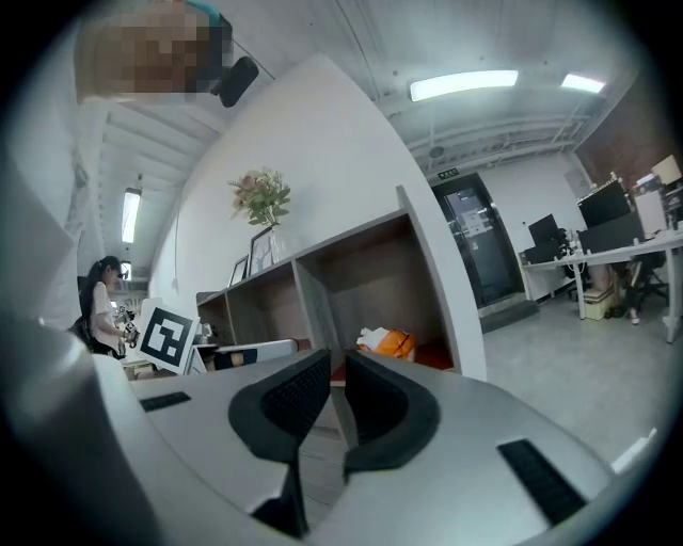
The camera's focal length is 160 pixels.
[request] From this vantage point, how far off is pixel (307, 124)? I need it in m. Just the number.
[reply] 0.556
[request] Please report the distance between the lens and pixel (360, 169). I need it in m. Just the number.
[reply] 0.443
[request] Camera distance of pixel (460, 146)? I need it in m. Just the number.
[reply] 1.863
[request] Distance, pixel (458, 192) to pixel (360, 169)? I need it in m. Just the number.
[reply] 3.291
